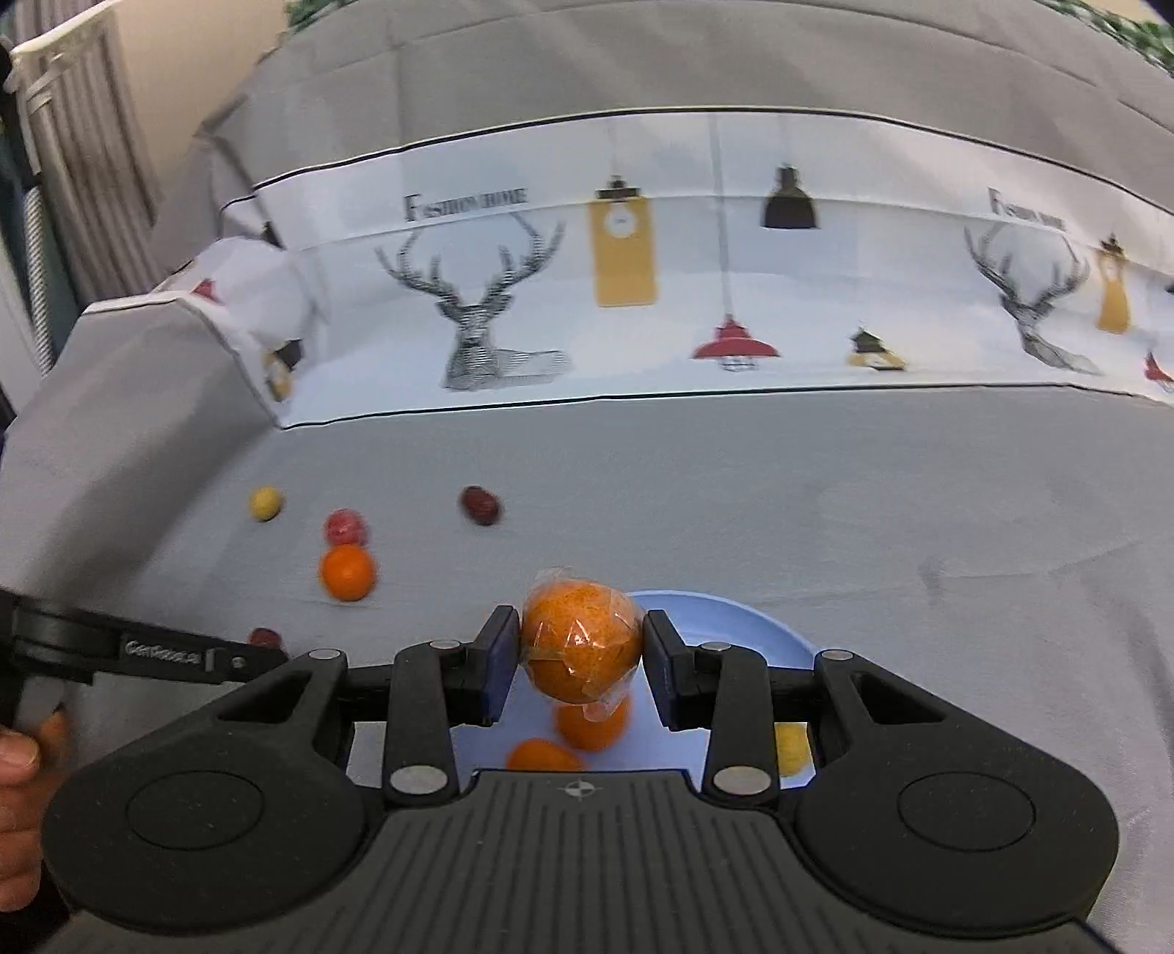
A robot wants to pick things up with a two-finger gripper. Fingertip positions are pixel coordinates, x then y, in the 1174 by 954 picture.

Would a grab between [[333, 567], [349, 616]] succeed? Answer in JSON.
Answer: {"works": true}

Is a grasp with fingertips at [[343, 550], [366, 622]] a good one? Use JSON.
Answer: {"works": false, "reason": "blocked"}

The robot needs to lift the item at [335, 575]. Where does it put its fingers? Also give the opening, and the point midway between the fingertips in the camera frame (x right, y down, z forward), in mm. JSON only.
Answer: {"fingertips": [[321, 608], [388, 557]], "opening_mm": 58, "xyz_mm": [-150, 60, 336]}

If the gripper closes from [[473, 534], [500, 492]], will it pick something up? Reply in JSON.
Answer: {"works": true}

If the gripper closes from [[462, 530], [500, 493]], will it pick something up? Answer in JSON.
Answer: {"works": true}

